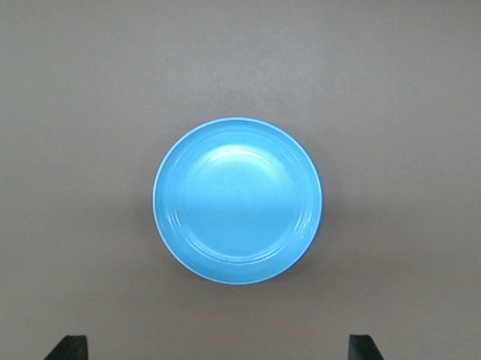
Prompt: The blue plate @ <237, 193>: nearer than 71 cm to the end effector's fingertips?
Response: Yes

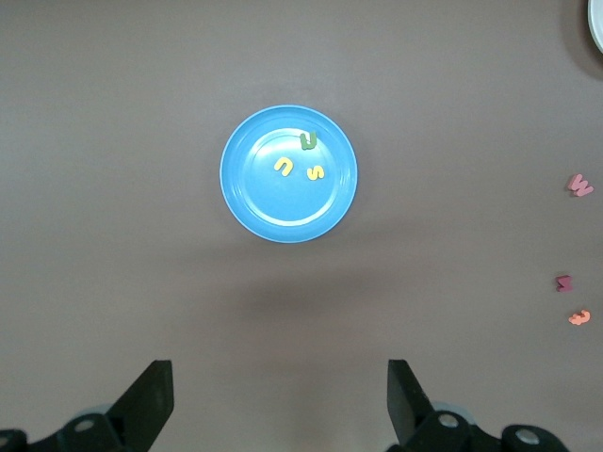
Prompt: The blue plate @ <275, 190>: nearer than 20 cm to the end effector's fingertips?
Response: No

